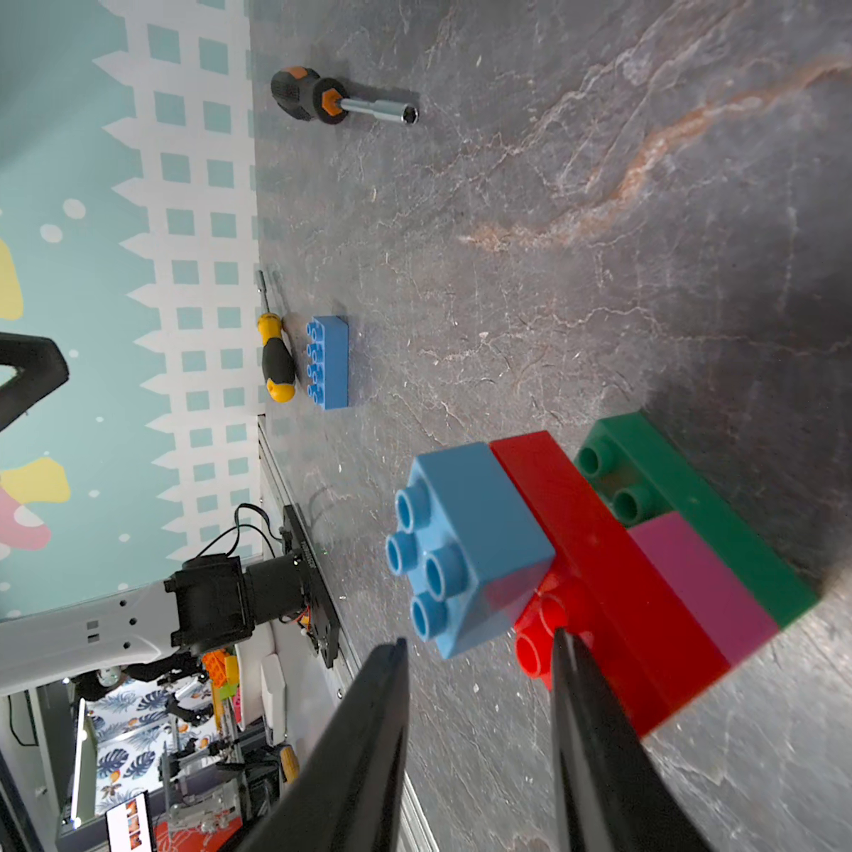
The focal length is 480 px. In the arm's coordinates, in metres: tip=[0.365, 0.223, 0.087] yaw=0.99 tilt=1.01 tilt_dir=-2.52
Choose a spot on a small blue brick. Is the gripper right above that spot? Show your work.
Small blue brick: at (469, 548)
Going straight down, the gripper lands at: (536, 655)
Error right in the image ≈ -0.003 m
Error up in the image ≈ 0.025 m
Image right, in the arm's axes = (cos(yaw), sin(yaw)) = (cos(0.99), sin(0.99)) = (0.549, 0.836)
Image up, in the arm's axes = (-sin(yaw), cos(yaw)) = (-0.836, 0.549)
Move = error right × image right + error up × image up = -0.003 × (0.549, 0.836) + 0.025 × (-0.836, 0.549) = (-0.023, 0.011) m
Target = tip + move = (0.365, 0.223) + (-0.023, 0.011) = (0.342, 0.234) m
Distance to move = √((-0.023)² + 0.011²) = 0.025 m
Lined up (within 0.02 m)? 0.025 ≥ 0.02, so no
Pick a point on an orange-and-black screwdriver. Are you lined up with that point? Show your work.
Orange-and-black screwdriver: at (313, 96)
Going straight down, the gripper lands at: (536, 655)
Error right in the image ≈ -0.264 m
Error up in the image ≈ 0.207 m
Image right, in the arm's axes = (cos(yaw), sin(yaw)) = (cos(0.99), sin(0.99)) = (0.549, 0.836)
Image up, in the arm's axes = (-sin(yaw), cos(yaw)) = (-0.836, 0.549)
Move = error right × image right + error up × image up = -0.264 × (0.549, 0.836) + 0.207 × (-0.836, 0.549) = (-0.318, -0.107) m
Target = tip + move = (0.365, 0.223) + (-0.318, -0.107) = (0.047, 0.116) m
Distance to move = √((-0.318)² + (-0.107)²) = 0.336 m
Lined up (within 0.02 m)? 0.336 ≥ 0.02, so no
